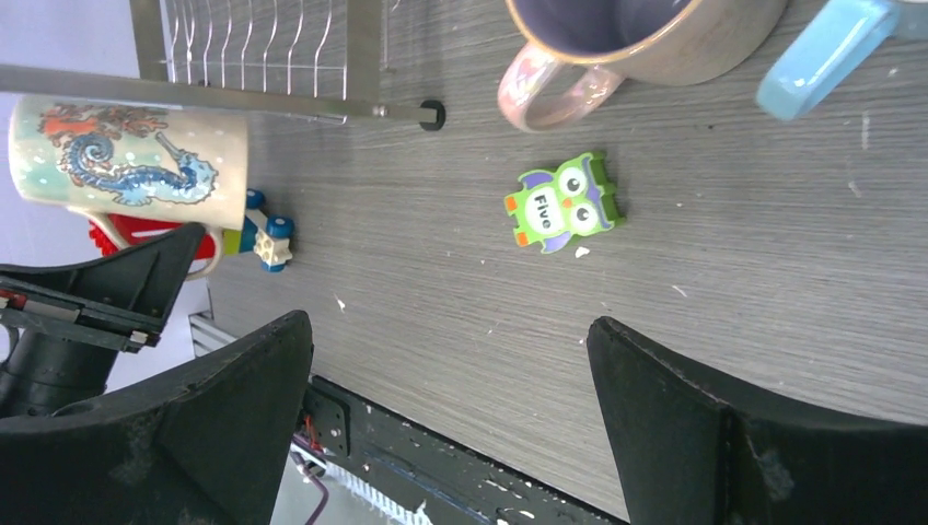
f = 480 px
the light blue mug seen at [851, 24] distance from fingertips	0.147 metres
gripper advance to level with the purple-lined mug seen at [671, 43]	0.081 metres
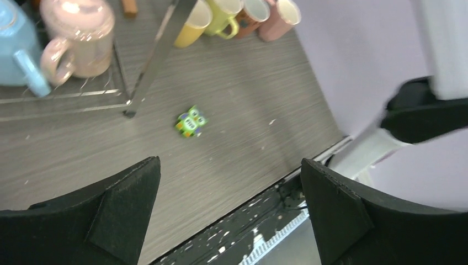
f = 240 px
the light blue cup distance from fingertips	0.335 metres
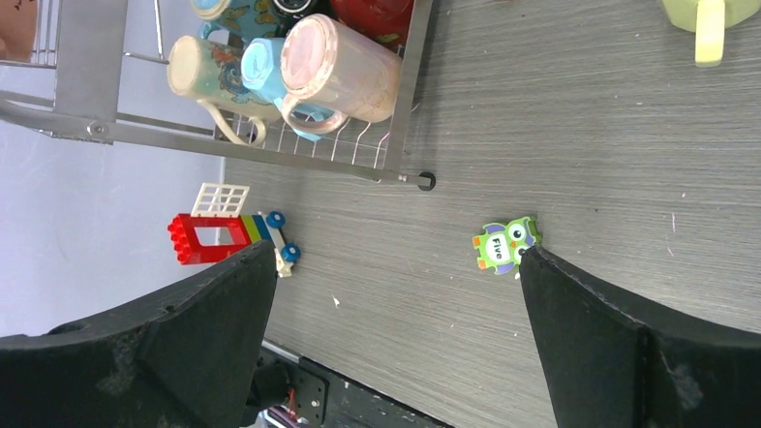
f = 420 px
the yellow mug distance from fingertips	0.278 metres
